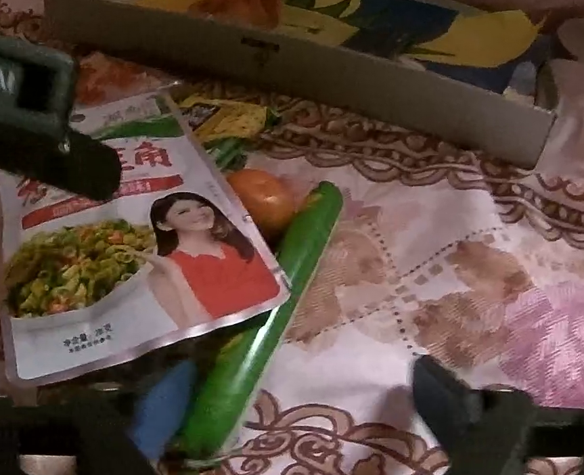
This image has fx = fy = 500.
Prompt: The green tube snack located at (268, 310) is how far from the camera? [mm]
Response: 163 mm

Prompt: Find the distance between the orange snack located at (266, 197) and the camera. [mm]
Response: 202 mm

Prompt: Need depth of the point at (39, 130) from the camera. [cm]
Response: 10.8 cm

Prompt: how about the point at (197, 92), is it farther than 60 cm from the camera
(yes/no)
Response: no

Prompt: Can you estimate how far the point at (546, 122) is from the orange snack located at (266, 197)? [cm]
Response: 15.0 cm

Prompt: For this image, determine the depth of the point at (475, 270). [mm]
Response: 197 mm

